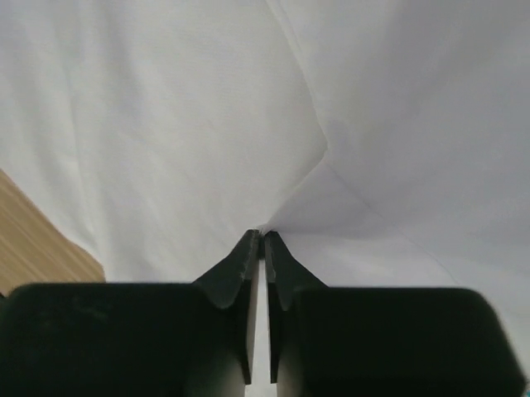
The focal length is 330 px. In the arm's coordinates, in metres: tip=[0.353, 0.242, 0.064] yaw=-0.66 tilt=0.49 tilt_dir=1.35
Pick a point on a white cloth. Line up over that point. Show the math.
White cloth: pixel (168, 126)
Spot straight below the gripper: (280, 195)
Error right in the image: about -0.067 m
Error up in the image: about 0.038 m
Image right, in the arm's axes = (cos(yaw), sin(yaw)) = (cos(-0.66), sin(-0.66)) = (0.790, -0.613)
Image up, in the arm's axes = (-sin(yaw), cos(yaw)) = (0.613, 0.790)
Move = error right * image right + error up * image up = -0.067 * (0.790, -0.613) + 0.038 * (0.613, 0.790) = (-0.030, 0.071) m
Target = tip + move = (0.353, 0.242) + (-0.030, 0.071) = (0.323, 0.313) m
Length of the move = sqrt((-0.030)^2 + 0.071^2) = 0.077 m
Lined up already (within 0.02 m)? 0.077 >= 0.02, so no
